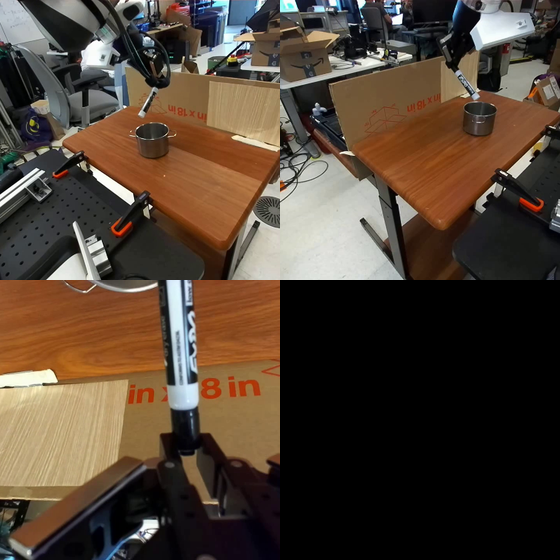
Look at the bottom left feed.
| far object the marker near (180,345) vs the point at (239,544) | the marker near (180,345) |
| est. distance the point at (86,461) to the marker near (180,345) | 22.1 centimeters |
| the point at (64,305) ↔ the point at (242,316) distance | 18.5 centimeters |
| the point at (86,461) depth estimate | 32.7 centimeters |
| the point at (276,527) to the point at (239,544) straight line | 1.2 centimeters |
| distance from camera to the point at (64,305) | 30.2 centimeters |
